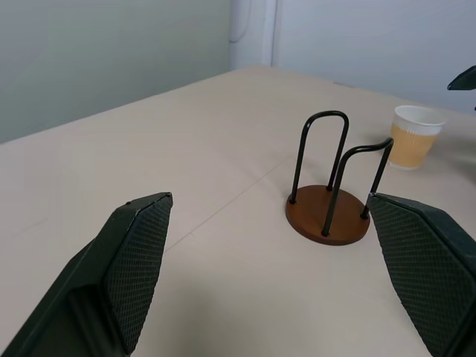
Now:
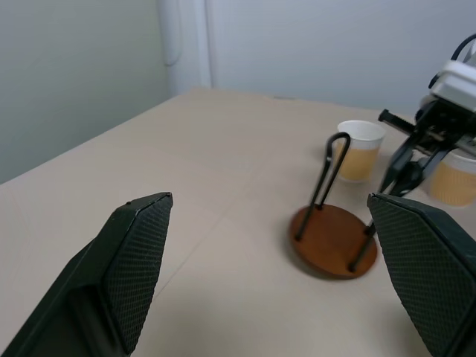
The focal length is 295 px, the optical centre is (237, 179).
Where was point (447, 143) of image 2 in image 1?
out of view
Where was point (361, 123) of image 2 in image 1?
[418, 109]
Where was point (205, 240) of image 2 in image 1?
[246, 194]
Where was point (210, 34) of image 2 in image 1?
[278, 14]
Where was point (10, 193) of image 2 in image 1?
[80, 130]
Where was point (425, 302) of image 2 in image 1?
on the gripper
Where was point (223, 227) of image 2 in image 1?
[264, 186]
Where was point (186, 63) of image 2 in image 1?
[249, 41]
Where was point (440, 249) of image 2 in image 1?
on the gripper
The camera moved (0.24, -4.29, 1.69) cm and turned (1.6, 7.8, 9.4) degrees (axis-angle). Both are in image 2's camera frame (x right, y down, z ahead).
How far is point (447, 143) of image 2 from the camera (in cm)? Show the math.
Match in image 1: out of view, so can't triangulate
Depth by eye ≈ 25.9 cm
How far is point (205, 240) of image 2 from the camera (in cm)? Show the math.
Match in image 1: (246, 194)
Lens distortion: small
With the camera's turn undone = (246, 194) rotated by (-1.6, -7.8, -9.4) degrees = (209, 204)
Disparity in y = 204 - 240 = -36 px
Pixels from centre = 204 - 179 = 25 px
Depth = (focal length * move down - pixels from centre * move ahead) / disparity = (295 * (-4.29) - 25 * 1.69) / (-36) = (-1265.55 - 42.25) / (-36) = -1307.8 / (-36) = 36.3 cm
